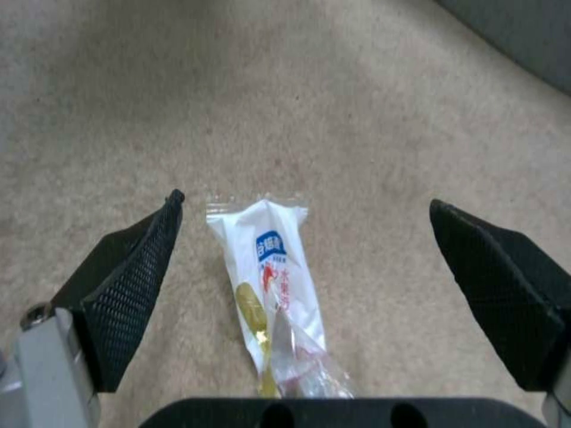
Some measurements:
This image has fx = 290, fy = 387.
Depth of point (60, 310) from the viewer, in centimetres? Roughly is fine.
7cm

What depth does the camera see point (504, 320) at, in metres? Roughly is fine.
0.08m

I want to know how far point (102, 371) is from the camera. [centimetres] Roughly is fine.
7cm

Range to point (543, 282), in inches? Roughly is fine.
3in

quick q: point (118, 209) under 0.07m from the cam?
no

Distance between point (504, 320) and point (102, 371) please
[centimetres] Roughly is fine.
11cm

